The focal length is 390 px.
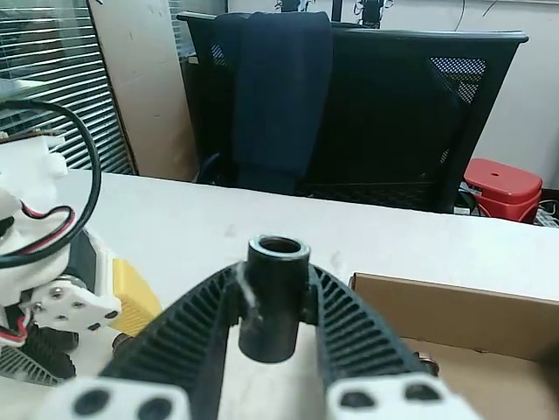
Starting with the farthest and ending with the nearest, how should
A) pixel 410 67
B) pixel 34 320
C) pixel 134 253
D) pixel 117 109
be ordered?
pixel 117 109, pixel 410 67, pixel 134 253, pixel 34 320

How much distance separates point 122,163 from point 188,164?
515 millimetres

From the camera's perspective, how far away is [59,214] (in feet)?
0.565

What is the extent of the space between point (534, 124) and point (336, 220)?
205.1 centimetres

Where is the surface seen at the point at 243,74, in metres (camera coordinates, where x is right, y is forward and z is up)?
(-0.058, 0.513, 0.176)

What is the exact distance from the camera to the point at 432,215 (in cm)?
47.4

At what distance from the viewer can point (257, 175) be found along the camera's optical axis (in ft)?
1.800

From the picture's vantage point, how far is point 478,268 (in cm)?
38.6

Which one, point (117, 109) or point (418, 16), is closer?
point (117, 109)

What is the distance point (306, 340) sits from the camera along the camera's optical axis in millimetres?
295

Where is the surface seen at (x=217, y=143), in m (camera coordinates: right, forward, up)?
(-0.131, 0.739, 0.126)

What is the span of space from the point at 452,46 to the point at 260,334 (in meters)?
0.504

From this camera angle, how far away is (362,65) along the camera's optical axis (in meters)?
0.534

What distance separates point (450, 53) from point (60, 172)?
497mm

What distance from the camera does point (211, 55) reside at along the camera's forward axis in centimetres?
59.8

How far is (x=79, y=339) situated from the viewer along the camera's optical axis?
0.945 feet

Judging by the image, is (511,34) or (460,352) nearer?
(460,352)

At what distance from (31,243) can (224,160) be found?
1.959 ft

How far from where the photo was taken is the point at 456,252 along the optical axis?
40.8 cm

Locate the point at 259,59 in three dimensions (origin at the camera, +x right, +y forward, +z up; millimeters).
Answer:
(-35, 498, 189)

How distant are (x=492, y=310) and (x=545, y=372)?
60 mm

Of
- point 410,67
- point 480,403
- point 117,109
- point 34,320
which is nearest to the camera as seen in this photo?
point 34,320

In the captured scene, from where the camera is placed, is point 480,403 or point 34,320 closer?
point 34,320
